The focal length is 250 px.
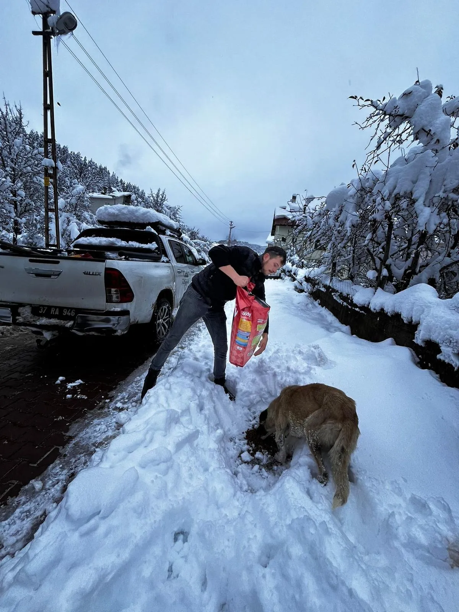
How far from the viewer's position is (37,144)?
665 inches

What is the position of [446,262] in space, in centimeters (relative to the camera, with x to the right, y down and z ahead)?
(353, -71, 401)

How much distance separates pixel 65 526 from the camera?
1354 millimetres

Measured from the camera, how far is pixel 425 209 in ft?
11.4

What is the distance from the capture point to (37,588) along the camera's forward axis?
1.11m

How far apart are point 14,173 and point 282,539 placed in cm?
1674

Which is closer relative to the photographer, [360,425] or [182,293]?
[360,425]

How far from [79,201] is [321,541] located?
2053 cm

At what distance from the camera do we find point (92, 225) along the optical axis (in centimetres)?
1925

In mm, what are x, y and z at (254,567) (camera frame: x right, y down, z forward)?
(131, 1363, 1289)

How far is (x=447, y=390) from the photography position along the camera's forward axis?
2451 mm

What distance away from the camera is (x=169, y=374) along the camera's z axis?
3121 mm

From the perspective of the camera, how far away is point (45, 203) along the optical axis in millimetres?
8312

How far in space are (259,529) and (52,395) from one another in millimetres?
2612

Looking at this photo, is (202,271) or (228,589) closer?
(228,589)

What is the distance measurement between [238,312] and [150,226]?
14.9 ft

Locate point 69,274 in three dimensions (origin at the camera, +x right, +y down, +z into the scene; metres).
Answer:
(-2.13, -0.42, 3.28)

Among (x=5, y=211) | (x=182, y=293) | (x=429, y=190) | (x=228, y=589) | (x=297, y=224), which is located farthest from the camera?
(x=5, y=211)

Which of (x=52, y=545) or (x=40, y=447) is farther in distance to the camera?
(x=40, y=447)

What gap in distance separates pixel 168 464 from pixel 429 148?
5.18 metres

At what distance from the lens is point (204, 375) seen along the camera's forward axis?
10.3ft

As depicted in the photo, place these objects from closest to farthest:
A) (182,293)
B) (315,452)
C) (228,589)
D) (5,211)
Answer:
(228,589)
(315,452)
(182,293)
(5,211)

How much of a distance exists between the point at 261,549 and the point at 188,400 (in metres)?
1.36
